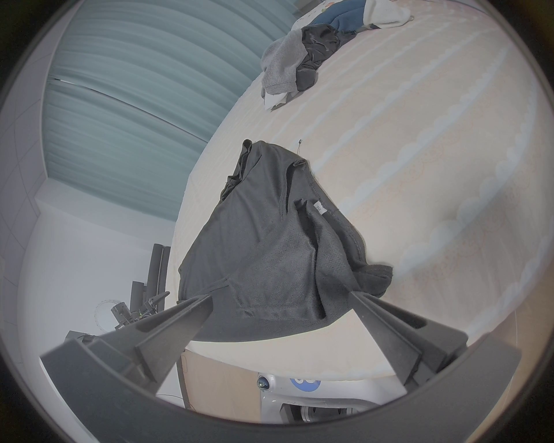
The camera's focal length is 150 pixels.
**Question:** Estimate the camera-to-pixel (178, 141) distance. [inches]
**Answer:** approx. 52.1 inches

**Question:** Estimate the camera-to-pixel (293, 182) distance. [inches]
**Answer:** approx. 8.3 inches

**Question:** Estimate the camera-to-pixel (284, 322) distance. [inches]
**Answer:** approx. 5.9 inches

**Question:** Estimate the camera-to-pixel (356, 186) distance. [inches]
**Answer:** approx. 5.7 inches

